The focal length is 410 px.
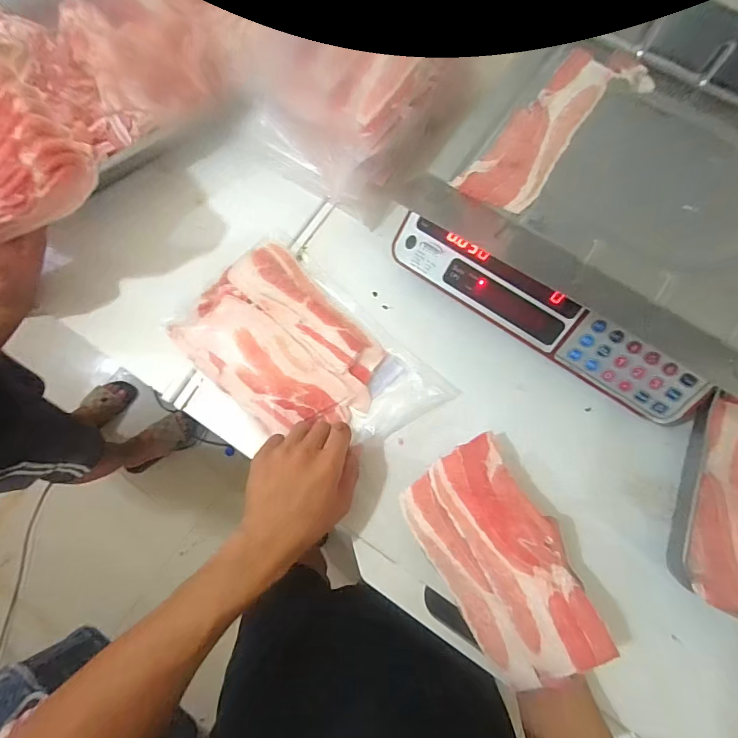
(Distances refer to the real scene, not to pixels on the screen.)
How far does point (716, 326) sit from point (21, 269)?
28.07 inches

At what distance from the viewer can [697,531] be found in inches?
15.80

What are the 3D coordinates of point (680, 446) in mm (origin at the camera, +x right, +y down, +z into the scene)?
(331, 82, 437)

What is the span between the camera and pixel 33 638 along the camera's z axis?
4.751 feet

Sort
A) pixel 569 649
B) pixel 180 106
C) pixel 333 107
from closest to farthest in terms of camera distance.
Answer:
pixel 569 649
pixel 333 107
pixel 180 106

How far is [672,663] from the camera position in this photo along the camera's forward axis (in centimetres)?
39.7

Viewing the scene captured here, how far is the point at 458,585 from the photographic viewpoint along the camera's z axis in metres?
0.381

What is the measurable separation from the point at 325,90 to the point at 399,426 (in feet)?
1.274

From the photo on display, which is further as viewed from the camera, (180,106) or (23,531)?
(23,531)

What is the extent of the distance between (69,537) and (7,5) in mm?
1616

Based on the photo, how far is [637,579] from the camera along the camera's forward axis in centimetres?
41.6

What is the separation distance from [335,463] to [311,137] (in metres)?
0.379

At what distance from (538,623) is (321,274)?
418mm

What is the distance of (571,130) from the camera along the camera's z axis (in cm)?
41.7

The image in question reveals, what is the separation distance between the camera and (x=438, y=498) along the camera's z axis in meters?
0.395

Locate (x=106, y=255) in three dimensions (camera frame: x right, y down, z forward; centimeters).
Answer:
(-33.1, -14.3, 51.8)

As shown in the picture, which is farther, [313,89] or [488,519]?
[313,89]

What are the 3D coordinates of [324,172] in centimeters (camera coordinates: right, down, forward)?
(-5.4, -23.6, 49.4)

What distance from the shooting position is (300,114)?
48.5 cm

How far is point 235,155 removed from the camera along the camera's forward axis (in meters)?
0.521

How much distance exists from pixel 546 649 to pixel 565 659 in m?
0.017

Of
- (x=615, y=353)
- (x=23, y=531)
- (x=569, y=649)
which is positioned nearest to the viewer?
(x=569, y=649)
